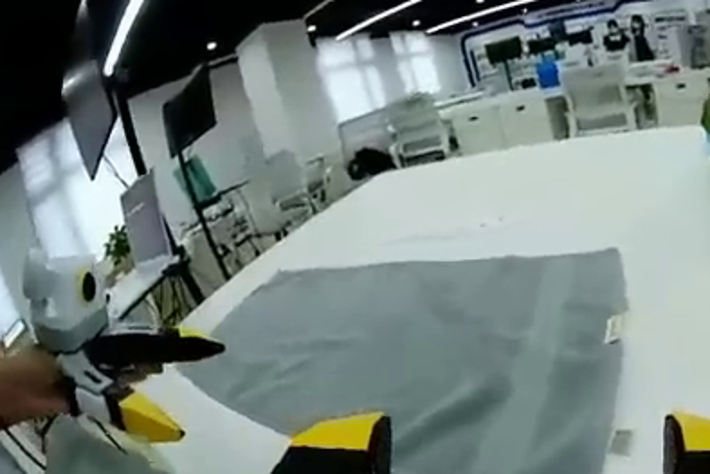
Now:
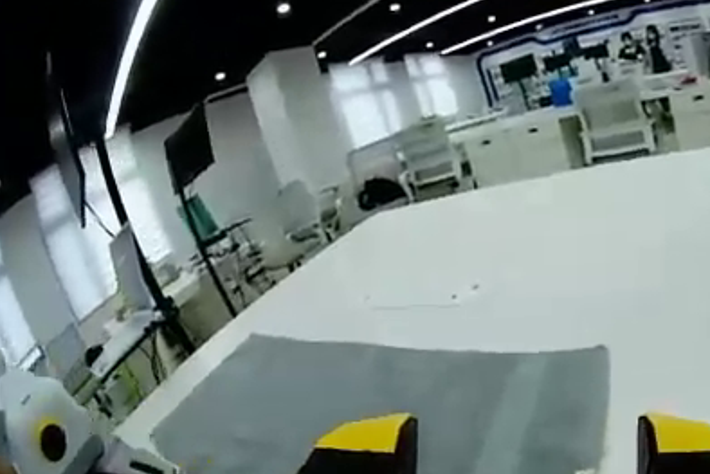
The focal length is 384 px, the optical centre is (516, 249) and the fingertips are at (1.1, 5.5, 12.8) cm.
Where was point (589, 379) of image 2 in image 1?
[608, 267]
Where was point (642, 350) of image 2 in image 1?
[645, 255]
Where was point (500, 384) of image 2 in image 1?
[538, 275]
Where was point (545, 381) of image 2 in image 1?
[573, 271]
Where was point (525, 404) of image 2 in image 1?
[561, 286]
